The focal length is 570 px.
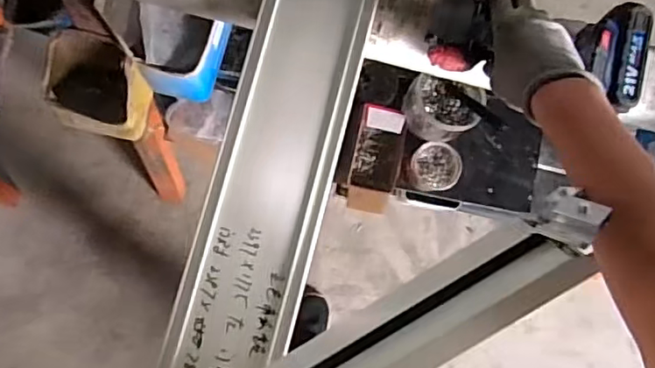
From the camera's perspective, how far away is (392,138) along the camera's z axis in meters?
1.00

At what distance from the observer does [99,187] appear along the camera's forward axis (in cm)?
152.3

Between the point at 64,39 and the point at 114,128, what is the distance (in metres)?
0.14

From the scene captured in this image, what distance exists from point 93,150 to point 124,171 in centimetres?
9.0

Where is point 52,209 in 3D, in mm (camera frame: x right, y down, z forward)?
(-693, 63, 1524)

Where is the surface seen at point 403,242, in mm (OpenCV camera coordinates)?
(205, 154, 1521)

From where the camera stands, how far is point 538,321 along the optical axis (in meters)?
1.50

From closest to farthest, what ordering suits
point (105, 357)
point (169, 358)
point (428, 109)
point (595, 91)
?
point (595, 91)
point (169, 358)
point (428, 109)
point (105, 357)

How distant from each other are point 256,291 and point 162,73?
0.43 metres

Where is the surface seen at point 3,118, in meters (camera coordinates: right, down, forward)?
(-0.767, -0.158, 1.430)

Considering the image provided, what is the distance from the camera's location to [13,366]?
60.58 inches

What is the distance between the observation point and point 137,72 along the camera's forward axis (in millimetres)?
847

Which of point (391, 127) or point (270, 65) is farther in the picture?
point (391, 127)

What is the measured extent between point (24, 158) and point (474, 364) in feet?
4.11

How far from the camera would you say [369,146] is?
1.02 meters

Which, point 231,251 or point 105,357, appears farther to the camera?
point 105,357

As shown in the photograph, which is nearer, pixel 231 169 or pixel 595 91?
pixel 595 91

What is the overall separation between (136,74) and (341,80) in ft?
1.25

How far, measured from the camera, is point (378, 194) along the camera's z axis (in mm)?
1022

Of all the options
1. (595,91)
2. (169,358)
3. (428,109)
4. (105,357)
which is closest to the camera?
(595,91)

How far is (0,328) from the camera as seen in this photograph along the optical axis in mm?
1531

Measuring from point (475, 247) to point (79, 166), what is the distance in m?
1.28

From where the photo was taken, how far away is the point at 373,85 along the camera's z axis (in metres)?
1.04
